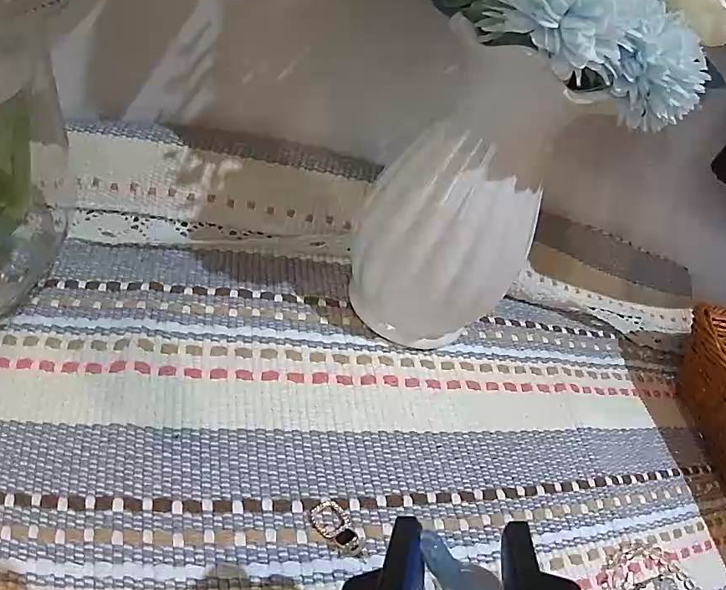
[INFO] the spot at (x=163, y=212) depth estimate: 30.2 centimetres
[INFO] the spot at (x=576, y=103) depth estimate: 18.9 centimetres
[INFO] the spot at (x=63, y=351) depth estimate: 22.4 centimetres
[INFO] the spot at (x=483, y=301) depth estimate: 26.1 centimetres
